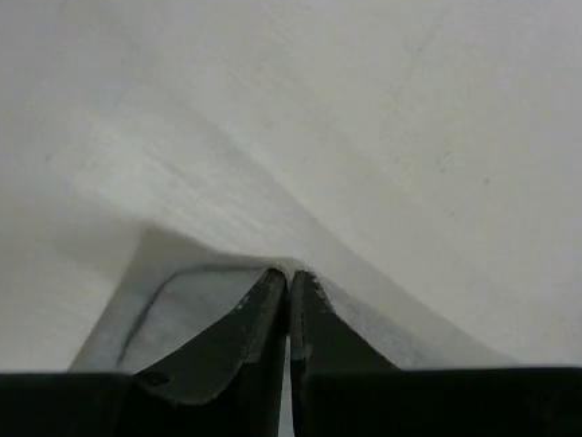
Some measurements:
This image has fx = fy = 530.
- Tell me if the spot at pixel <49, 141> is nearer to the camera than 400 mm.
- yes
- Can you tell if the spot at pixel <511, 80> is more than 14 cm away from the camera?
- yes
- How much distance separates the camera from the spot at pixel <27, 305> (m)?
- about 0.190 m
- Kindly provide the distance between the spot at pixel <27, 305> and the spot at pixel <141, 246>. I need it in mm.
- about 46 mm
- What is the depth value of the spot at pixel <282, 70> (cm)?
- about 23.5 cm
